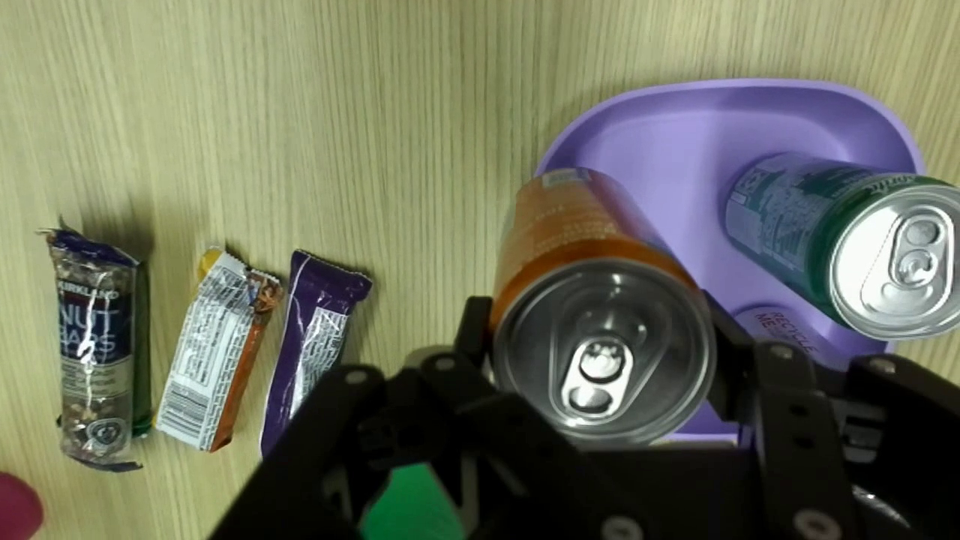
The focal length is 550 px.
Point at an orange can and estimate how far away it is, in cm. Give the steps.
Pixel: (604, 347)
Edges: (493, 307), (706, 307)
Apparent size = 706 - 493 = 213 px
Real size ~ 5.3 cm
Distance from the camera = focal length * real size / apparent size = 550 * 5.3 / 213 = 13.7 cm
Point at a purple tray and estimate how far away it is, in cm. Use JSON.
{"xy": [671, 136], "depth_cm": 27.6}
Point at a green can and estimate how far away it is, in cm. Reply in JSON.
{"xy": [844, 226], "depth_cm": 18.3}
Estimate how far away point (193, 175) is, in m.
0.302
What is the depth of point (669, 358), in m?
0.138
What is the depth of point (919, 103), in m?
0.261
